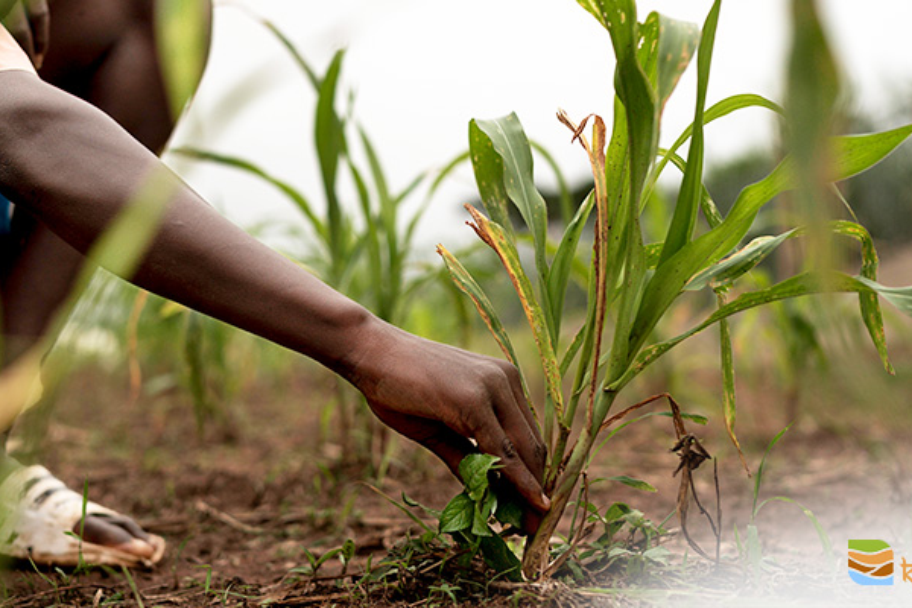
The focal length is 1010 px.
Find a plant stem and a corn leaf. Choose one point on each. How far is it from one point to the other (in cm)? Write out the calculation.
Plant stem: pixel (564, 491), depth ≈ 65.7 cm
Corn leaf: pixel (526, 301), depth ≈ 68.0 cm
Gap across the image ≈ 12.5 cm
Depth gap = 68.0 - 65.7 = 2.3 cm
Total distance = √(gap across the image² + depth gap²) = √(12.5² + 2.3²) = 12.7 cm
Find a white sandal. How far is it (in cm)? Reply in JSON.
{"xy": [29, 529], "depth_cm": 87.6}
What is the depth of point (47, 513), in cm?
89.4
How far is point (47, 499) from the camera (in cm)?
90.9
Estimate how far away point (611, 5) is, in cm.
60.9
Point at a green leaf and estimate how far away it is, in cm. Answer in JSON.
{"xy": [332, 154], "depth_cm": 111.0}
